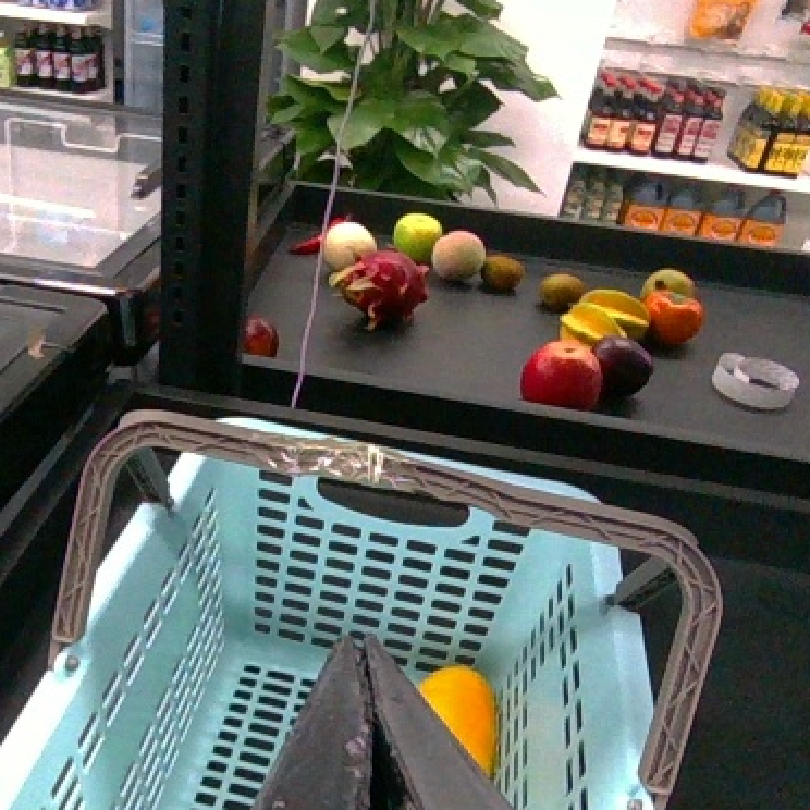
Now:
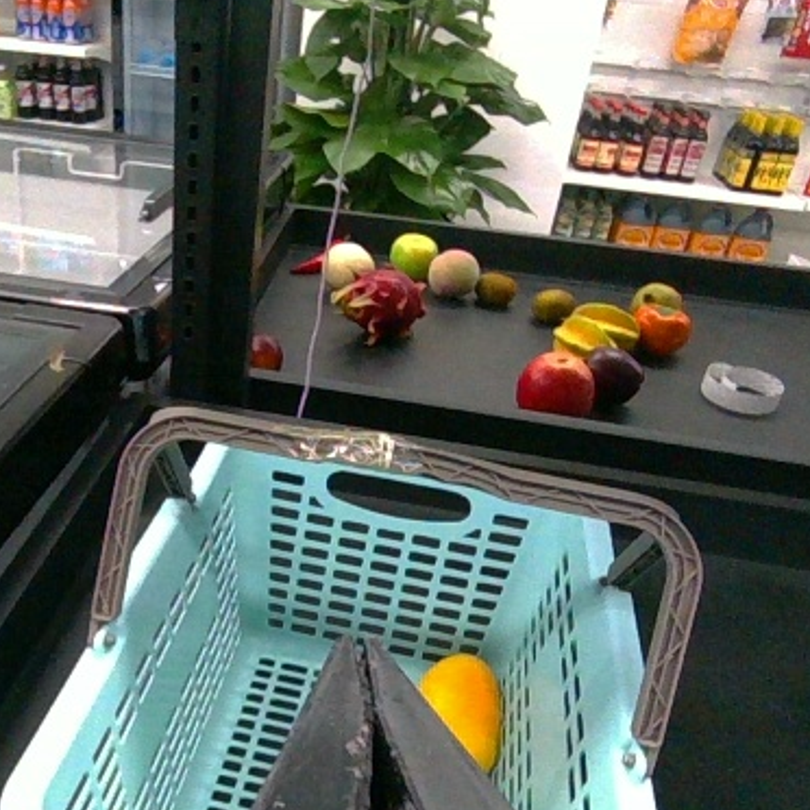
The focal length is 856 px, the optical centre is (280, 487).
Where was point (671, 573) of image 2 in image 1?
[688, 606]
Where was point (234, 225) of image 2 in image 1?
[226, 204]
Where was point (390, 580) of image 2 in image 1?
[383, 586]
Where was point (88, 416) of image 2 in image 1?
[70, 405]
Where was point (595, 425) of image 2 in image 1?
[602, 419]
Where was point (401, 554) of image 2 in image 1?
[395, 559]
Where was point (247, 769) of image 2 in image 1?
[227, 787]
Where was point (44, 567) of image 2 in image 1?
[18, 566]
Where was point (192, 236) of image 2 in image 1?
[181, 215]
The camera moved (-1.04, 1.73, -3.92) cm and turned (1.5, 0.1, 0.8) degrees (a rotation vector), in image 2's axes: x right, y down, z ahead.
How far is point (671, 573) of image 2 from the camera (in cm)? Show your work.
Match in image 1: (688, 606)
Lens distortion: small
Corrected for the turn = (688, 606) rotated by (-1.5, -0.1, -0.8) degrees = (690, 623)
Parallax in y = 623 - 573 = 50 px
Pixels from centre = 623 - 487 = 136 px
Depth = (focal length * move down - pixels from centre * move ahead) / parallax = (856 * 1.73 - 136 * (-3.92)) / 50 = (1480.88 - (-533.12)) / 50 = 2014 / 50 = 40.3 cm
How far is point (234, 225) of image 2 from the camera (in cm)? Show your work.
Match in image 1: (226, 204)
Lens distortion: small
Corrected for the turn = (226, 204) rotated by (-1.5, -0.1, -0.8) degrees = (221, 229)
Parallax in x = 221 - 234 = -13 px
Pixels from centre = 221 - 280 = -59 px
Depth = (focal length * move right - pixels from centre * move ahead) / parallax = (856 * (-1.04) - (-59) * (-3.92)) / (-13) = (-890.24 - 231.28) / (-13) = -1121.52 / (-13) = 86.3 cm
